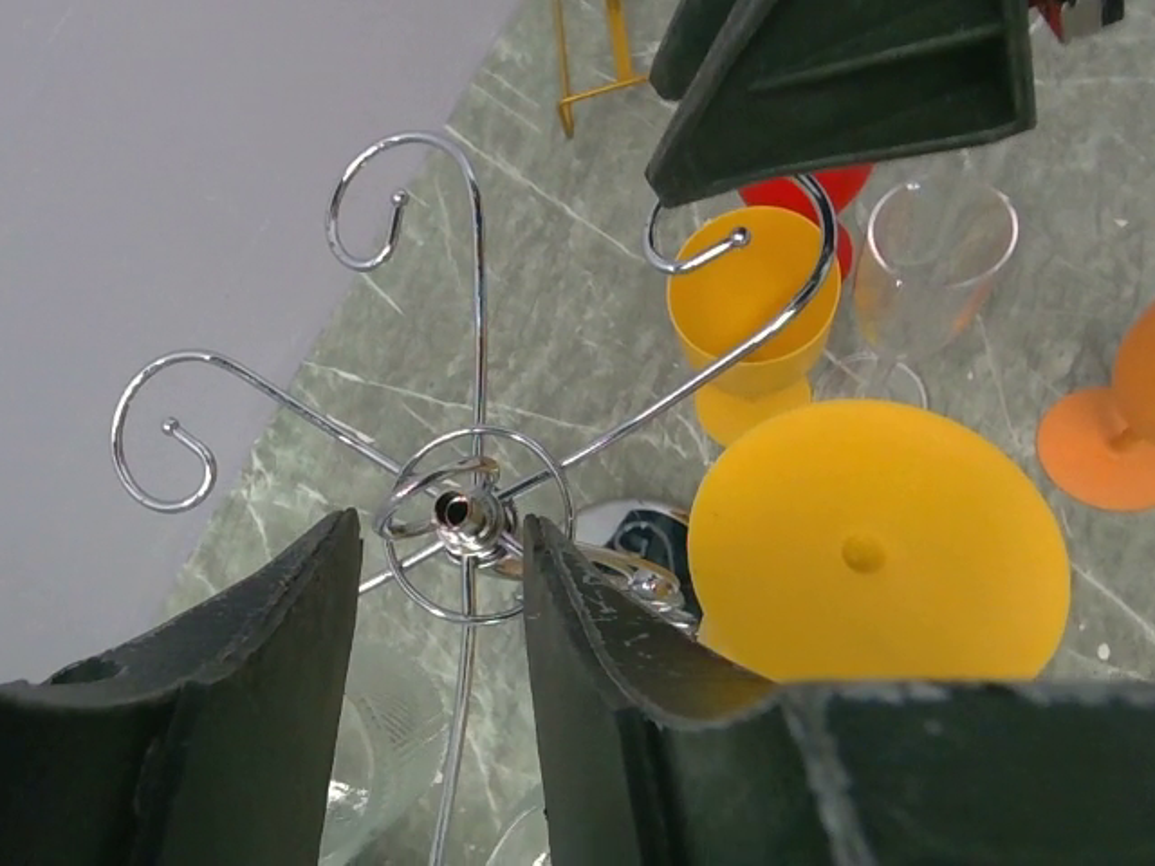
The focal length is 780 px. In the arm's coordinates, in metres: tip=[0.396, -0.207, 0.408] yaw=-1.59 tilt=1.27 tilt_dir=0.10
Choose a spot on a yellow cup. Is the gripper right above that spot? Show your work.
Yellow cup: pixel (729, 296)
Going straight down, the gripper lands at: (668, 672)
Gap right in the image ≈ 0.061 m
Gap up in the image ≈ 0.197 m
Image right, in the arm's axes = (cos(yaw), sin(yaw)) = (cos(-1.59), sin(-1.59)) = (-0.019, -1.000)
Image up, in the arm's axes = (-sin(yaw), cos(yaw)) = (1.000, -0.019)
Move = gap right · image right + gap up · image up = 0.061 · (-0.019, -1.000) + 0.197 · (1.000, -0.019) = (0.196, -0.065) m
Goal = tip + move = (0.396, -0.207) + (0.196, -0.065) = (0.592, -0.272) m
Distance to move = √(0.196² + (-0.065)²) = 0.206 m
Lined up (within 0.02 m)? 0.206 ≥ 0.02, so no
